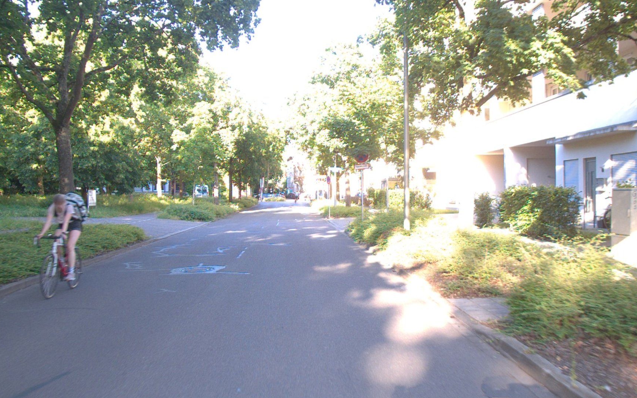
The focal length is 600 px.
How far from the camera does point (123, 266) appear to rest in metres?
13.5

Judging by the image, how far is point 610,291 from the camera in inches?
253

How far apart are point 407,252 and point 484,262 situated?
3595 millimetres

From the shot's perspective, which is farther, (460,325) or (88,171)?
(88,171)

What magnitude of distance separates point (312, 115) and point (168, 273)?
25.9 m

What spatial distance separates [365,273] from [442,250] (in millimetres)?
1590

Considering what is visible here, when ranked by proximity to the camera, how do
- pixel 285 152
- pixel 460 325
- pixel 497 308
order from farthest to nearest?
1. pixel 285 152
2. pixel 497 308
3. pixel 460 325

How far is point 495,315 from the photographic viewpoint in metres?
7.68

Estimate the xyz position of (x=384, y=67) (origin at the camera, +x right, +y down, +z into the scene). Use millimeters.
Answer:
(2616, -5025, 23829)

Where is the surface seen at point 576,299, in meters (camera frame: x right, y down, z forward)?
(2.74, 1.02, 6.38)

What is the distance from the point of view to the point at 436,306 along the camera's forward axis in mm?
8497

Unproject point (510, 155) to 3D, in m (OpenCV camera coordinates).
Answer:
(10.29, -2.23, 32.16)

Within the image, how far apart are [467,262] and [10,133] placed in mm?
39412

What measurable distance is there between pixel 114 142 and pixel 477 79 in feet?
87.6

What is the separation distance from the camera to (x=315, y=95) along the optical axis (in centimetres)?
3814

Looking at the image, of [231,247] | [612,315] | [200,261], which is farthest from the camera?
[231,247]

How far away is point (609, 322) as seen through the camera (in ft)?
18.6

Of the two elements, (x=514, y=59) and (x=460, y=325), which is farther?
(x=514, y=59)

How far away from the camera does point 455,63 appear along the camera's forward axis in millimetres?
13053

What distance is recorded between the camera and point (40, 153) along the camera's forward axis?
1345 inches

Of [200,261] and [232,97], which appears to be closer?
[200,261]

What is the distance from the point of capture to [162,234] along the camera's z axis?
23.5 metres

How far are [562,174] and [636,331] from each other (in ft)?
70.5
